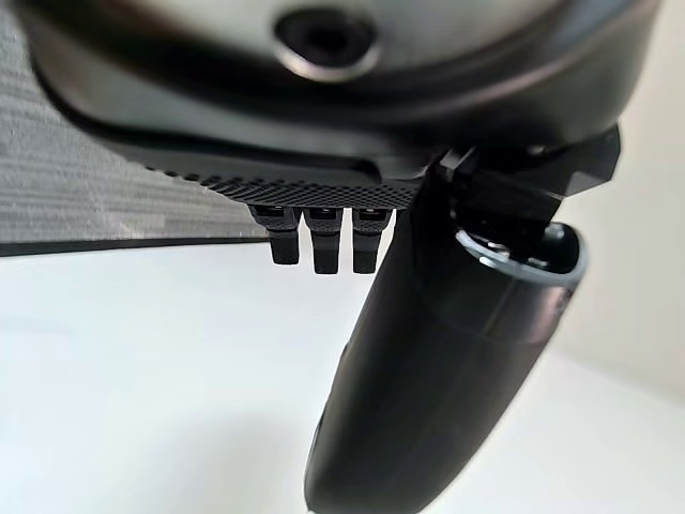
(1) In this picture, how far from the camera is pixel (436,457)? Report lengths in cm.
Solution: Depth: 8.1 cm.
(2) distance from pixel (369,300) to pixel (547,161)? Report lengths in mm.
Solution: Estimated: 50 mm.
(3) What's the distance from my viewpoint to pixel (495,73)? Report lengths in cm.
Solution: Roughly 4.5 cm.
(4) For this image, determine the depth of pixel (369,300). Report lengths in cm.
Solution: Roughly 8.6 cm.
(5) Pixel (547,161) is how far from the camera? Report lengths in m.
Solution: Its depth is about 0.061 m.
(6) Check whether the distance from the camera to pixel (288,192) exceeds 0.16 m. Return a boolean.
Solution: False
